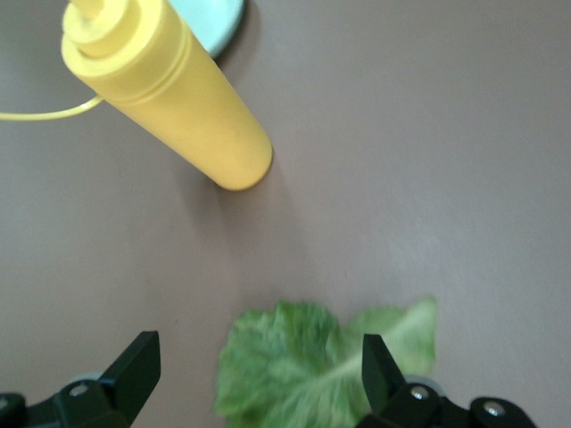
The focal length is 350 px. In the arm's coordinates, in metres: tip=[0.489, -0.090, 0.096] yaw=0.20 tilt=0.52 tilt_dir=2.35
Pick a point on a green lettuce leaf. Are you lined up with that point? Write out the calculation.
Green lettuce leaf: at (290, 365)
Spot straight below the gripper: (312, 335)
Gap right in the picture ≈ -0.014 m
Gap up in the picture ≈ -0.019 m
Picture right, in the arm's axes = (cos(yaw), sin(yaw)) = (cos(0.20), sin(0.20)) = (0.980, 0.199)
Picture up, in the arm's axes = (-sin(yaw), cos(yaw)) = (-0.199, 0.980)
Move = gap right × picture right + gap up × picture up = -0.014 × (0.980, 0.199) + (-0.019) × (-0.199, 0.980) = (-0.010, -0.021) m
Goal = tip + move = (0.489, -0.090) + (-0.010, -0.021) = (0.479, -0.111) m
Length of the move = √((-0.010)² + (-0.021)²) = 0.023 m
Lined up (within 0.02 m)? 0.023 ≥ 0.02, so no
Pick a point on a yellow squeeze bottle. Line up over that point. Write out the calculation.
Yellow squeeze bottle: at (131, 49)
Spot straight below the gripper: (312, 335)
Gap right in the picture ≈ -0.046 m
Gap up in the picture ≈ 0.134 m
Picture right, in the arm's axes = (cos(yaw), sin(yaw)) = (cos(0.20), sin(0.20)) = (0.980, 0.199)
Picture up, in the arm's axes = (-sin(yaw), cos(yaw)) = (-0.199, 0.980)
Move = gap right × picture right + gap up × picture up = -0.046 × (0.980, 0.199) + 0.134 × (-0.199, 0.980) = (-0.072, 0.122) m
Goal = tip + move = (0.489, -0.090) + (-0.072, 0.122) = (0.417, 0.032) m
Length of the move = √((-0.072)² + 0.122²) = 0.142 m
Lined up before the move (within 0.02 m)? 0.142 ≥ 0.02, so no
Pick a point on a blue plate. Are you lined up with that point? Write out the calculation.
Blue plate: at (212, 20)
Spot straight below the gripper: (312, 335)
Gap right in the picture ≈ -0.099 m
Gap up in the picture ≈ 0.332 m
Picture right, in the arm's axes = (cos(yaw), sin(yaw)) = (cos(0.20), sin(0.20)) = (0.980, 0.199)
Picture up, in the arm's axes = (-sin(yaw), cos(yaw)) = (-0.199, 0.980)
Move = gap right × picture right + gap up × picture up = -0.099 × (0.980, 0.199) + 0.332 × (-0.199, 0.980) = (-0.163, 0.306) m
Goal = tip + move = (0.489, -0.090) + (-0.163, 0.306) = (0.326, 0.216) m
Length of the move = √((-0.163)² + 0.306²) = 0.347 m
Lined up (within 0.02 m)? 0.347 ≥ 0.02, so no
